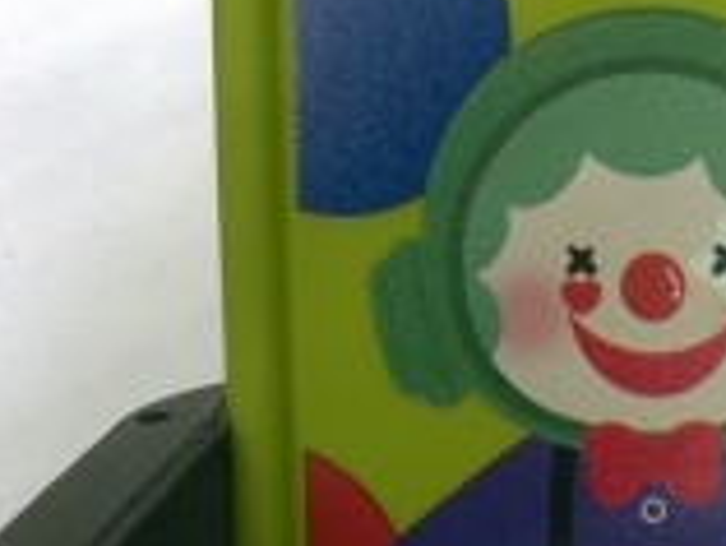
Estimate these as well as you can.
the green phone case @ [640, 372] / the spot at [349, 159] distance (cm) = 3.0
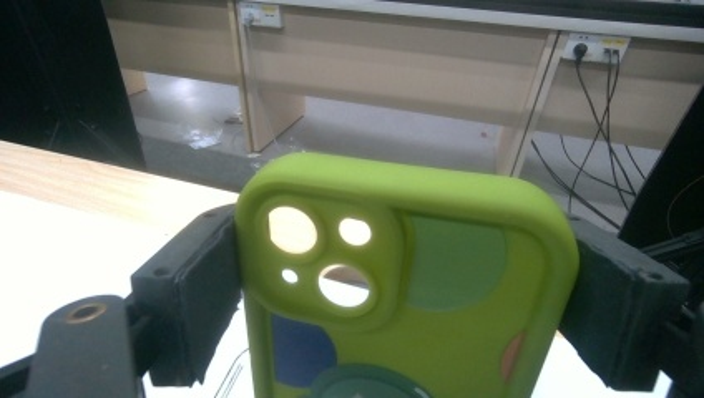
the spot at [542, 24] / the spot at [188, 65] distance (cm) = 140.0
